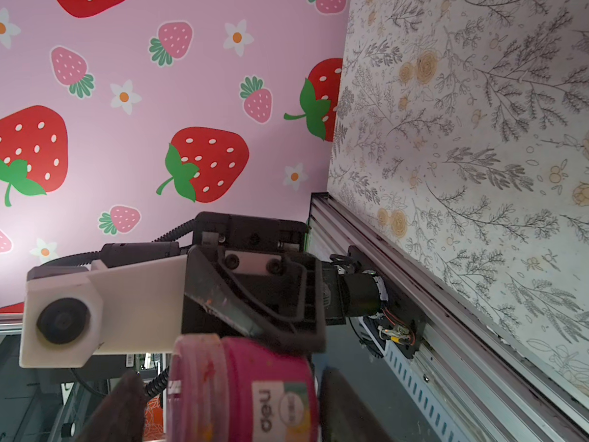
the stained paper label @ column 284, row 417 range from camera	8.6 cm
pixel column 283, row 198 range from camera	81.7 cm
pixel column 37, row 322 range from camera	12.1 cm
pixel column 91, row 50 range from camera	56.7 cm
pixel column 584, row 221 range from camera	31.5 cm
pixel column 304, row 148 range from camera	78.6 cm
